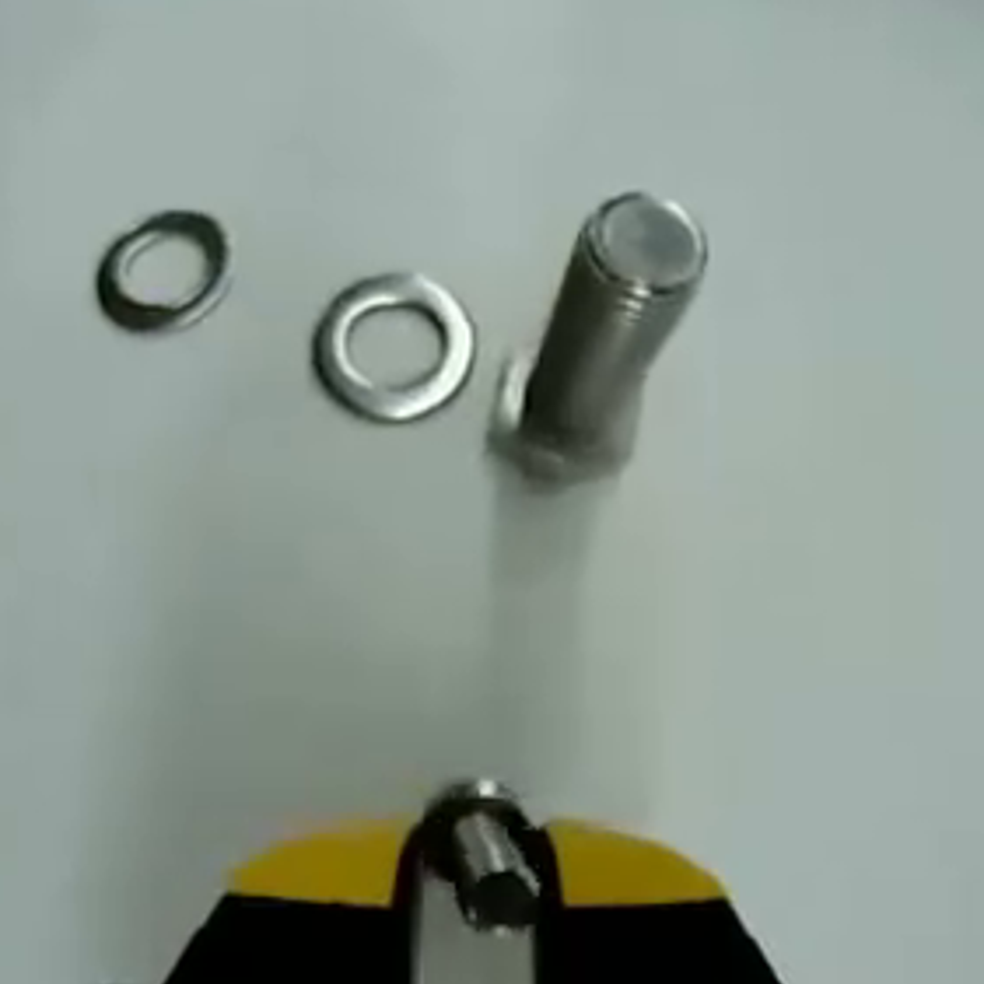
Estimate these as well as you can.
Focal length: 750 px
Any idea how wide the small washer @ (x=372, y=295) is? 1.4 in
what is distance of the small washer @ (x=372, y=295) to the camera 6.5 in
